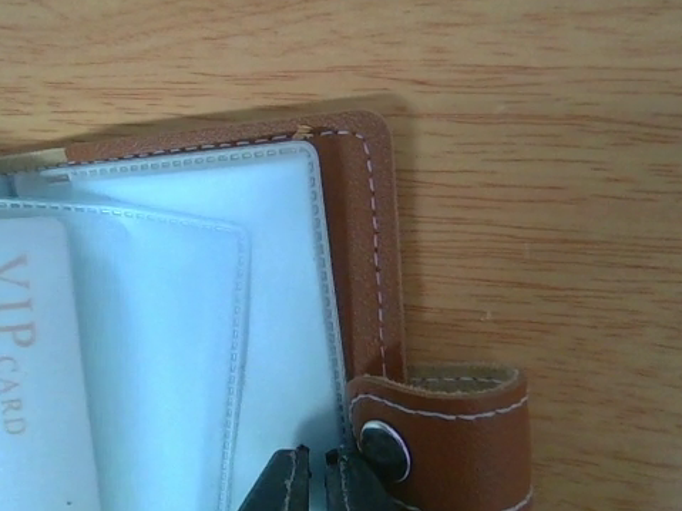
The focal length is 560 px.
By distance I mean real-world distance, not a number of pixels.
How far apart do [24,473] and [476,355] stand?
0.079 metres

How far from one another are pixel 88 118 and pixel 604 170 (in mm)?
89

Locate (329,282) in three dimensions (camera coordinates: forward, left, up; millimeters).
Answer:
(88, 2, -4)

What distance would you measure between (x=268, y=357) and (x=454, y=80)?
0.172 feet

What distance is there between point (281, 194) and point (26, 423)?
5.8 centimetres

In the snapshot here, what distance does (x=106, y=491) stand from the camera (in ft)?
0.318

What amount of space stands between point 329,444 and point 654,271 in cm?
5.6

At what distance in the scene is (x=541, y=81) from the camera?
0.277ft

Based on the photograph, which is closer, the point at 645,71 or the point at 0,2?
the point at 645,71

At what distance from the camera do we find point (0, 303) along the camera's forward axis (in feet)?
0.292

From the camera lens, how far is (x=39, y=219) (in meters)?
0.091

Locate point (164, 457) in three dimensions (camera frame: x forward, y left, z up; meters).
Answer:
(0.096, 0.031, -0.036)

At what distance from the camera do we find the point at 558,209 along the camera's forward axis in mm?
86

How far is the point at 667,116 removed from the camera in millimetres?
81

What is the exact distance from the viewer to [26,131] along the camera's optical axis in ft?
0.354

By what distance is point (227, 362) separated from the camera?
0.302 feet

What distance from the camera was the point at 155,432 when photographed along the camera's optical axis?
0.096 metres

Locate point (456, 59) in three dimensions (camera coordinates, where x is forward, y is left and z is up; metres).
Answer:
(0.087, -0.017, 0.030)
